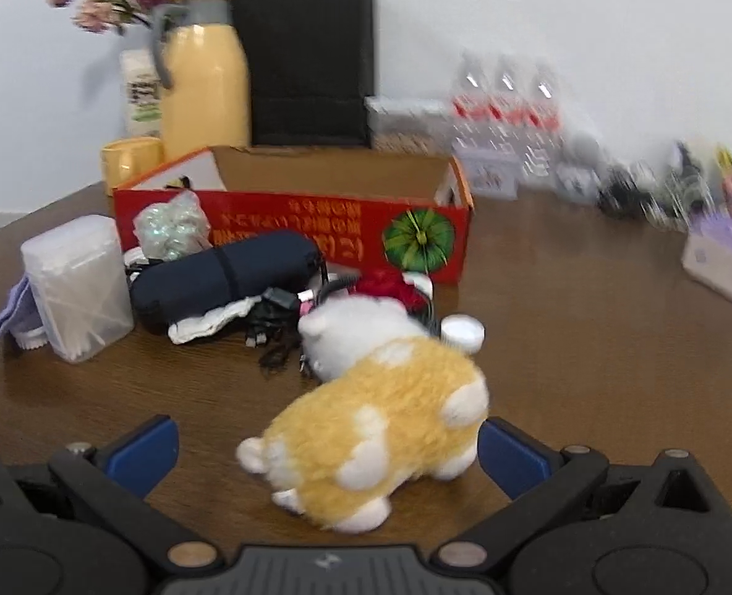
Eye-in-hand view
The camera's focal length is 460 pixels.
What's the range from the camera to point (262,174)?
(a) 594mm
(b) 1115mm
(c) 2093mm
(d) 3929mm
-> (a)
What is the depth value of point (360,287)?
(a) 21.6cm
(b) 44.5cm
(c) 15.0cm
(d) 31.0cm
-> (d)
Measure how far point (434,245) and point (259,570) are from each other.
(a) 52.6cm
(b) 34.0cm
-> (b)
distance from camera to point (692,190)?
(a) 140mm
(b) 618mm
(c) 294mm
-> (b)
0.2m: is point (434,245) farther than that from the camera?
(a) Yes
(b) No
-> (a)
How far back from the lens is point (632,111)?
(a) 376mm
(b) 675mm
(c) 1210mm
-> (b)
